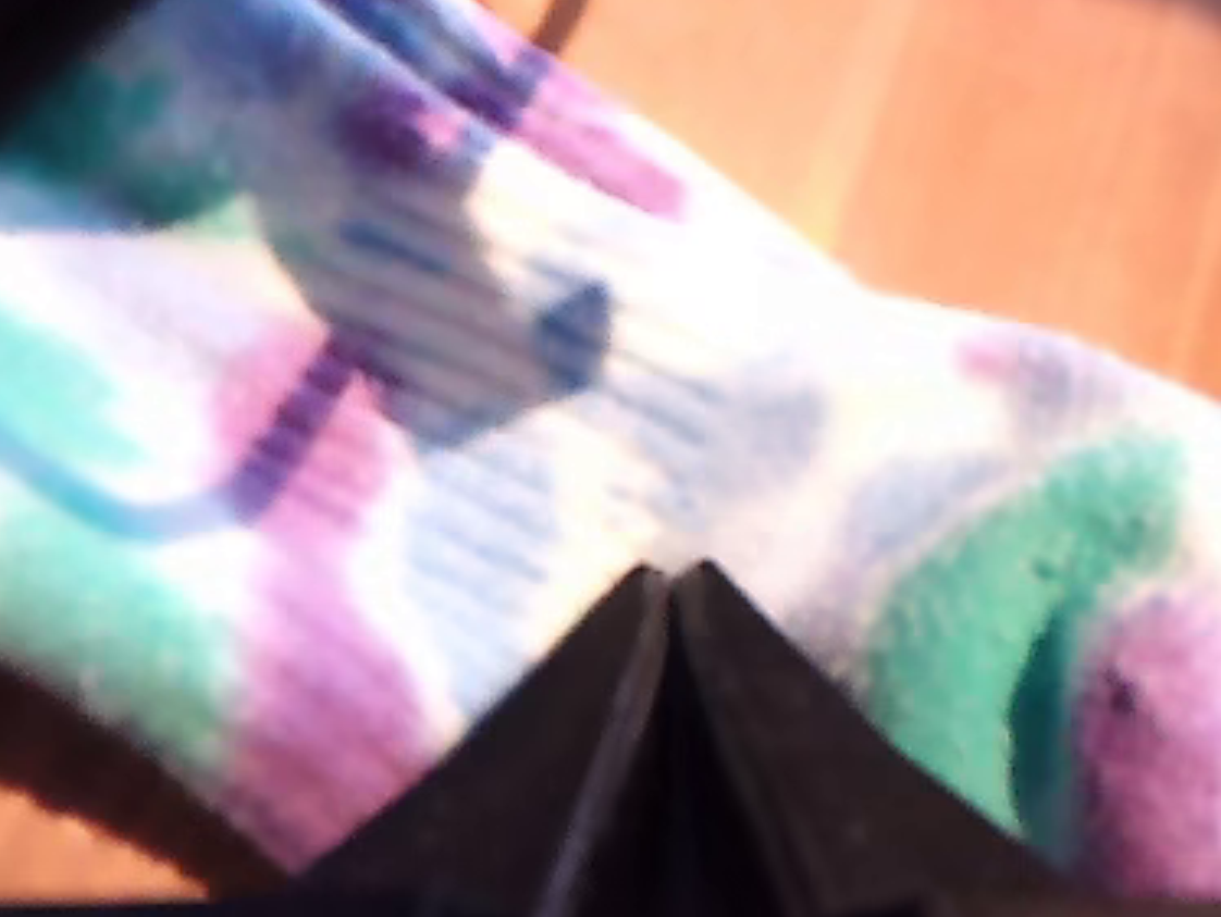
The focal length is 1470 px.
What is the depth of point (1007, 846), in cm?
8.5
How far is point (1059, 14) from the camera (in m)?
0.179
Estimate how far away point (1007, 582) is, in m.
0.129
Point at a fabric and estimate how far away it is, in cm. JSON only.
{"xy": [256, 399], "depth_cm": 13.0}
